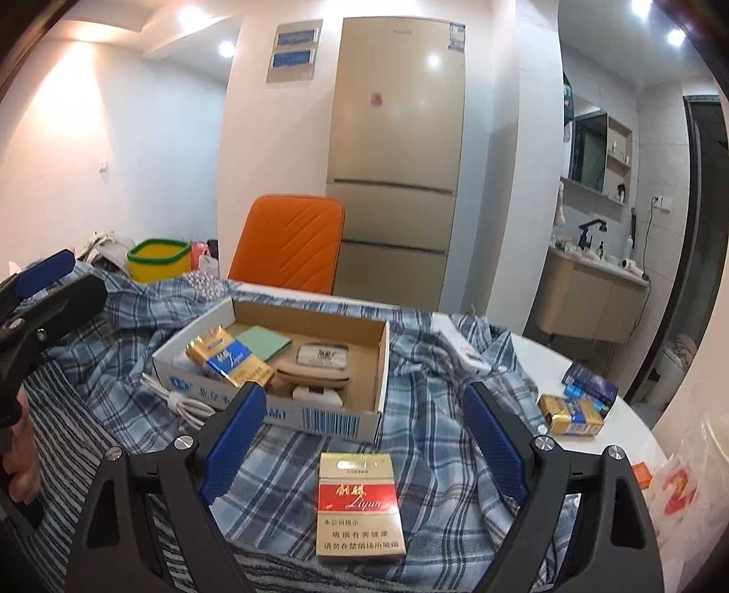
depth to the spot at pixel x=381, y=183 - 1.02 m
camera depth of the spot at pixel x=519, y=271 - 1.13 m
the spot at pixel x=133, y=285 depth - 0.33 m
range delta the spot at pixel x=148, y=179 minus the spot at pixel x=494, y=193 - 0.76 m
